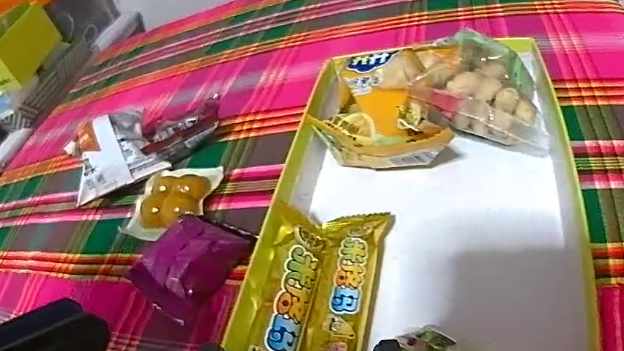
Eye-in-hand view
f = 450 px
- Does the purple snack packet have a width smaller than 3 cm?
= no
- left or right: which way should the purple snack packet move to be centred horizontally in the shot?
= right
